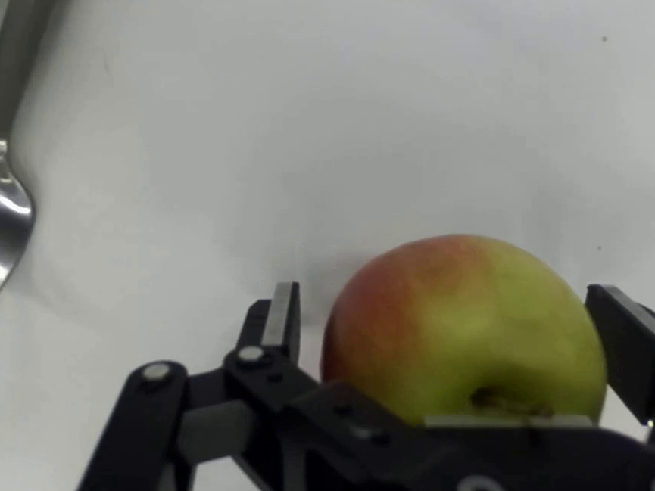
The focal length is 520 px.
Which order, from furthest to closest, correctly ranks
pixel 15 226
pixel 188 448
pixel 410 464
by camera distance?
pixel 15 226 → pixel 188 448 → pixel 410 464

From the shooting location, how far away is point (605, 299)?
0.145 meters

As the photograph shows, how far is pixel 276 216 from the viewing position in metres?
0.160

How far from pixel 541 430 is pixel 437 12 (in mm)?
126

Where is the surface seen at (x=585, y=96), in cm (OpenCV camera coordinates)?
(8.2, -4.8, 16.3)

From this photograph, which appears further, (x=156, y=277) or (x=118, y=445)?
(x=156, y=277)

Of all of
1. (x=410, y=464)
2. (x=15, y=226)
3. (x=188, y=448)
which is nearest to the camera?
(x=410, y=464)

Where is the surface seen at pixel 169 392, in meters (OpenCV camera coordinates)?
(-0.031, 0.029, 0.103)

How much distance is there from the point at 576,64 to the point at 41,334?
185 millimetres

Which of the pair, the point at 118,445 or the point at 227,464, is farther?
the point at 227,464

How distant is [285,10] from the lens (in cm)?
15.6

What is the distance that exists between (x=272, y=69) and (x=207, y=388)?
0.096 m

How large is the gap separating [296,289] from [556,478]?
0.294ft

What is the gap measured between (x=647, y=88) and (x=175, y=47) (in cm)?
14.9

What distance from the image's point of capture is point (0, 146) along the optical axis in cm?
14.8

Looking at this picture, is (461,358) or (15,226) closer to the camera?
(461,358)

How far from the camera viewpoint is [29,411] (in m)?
0.158

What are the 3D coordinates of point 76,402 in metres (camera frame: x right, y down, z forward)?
(-0.076, 0.047, 0.159)

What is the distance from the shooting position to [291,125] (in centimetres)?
15.8

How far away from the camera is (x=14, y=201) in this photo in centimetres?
15.0

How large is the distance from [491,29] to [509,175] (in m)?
0.046

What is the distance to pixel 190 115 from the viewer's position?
6.15 inches

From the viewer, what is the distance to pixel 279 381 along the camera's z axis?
10.8cm
